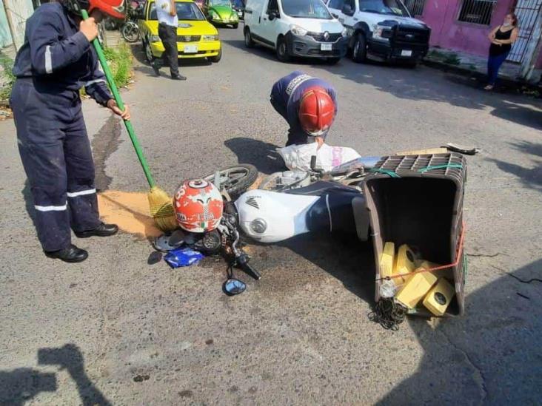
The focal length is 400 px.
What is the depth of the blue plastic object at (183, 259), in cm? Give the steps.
Opposite edges: (164, 260), (202, 254)
Actual size ≈ 30.1 cm
Apparent size = √((202 − 164)² + (260 − 254)²) = 38 px
Distance = focal length × actual size ÷ apparent size = 400 × 30.1 ÷ 38 = 316.8 cm
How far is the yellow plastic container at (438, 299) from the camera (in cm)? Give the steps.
Opposite edges: (451, 284), (429, 311)
Actual size ≈ 22.9 cm
Apparent size = √((451 − 429)² + (311 − 284)²) = 35 px
Distance = focal length × actual size ÷ apparent size = 400 × 22.9 ÷ 35 = 261.7 cm
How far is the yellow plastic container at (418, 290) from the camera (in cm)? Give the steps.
Opposite edges: (429, 271), (402, 305)
Actual size ≈ 28.4 cm
Apparent size = √((429 − 402)² + (305 − 271)²) = 43 px
Distance = focal length × actual size ÷ apparent size = 400 × 28.4 ÷ 43 = 264.2 cm
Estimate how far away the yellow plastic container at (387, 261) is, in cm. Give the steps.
Opposite edges: (388, 241), (385, 279)
Actual size ≈ 26.3 cm
Apparent size = √((388 − 385)² + (279 − 241)²) = 38 px
Distance = focal length × actual size ÷ apparent size = 400 × 26.3 ÷ 38 = 276.8 cm
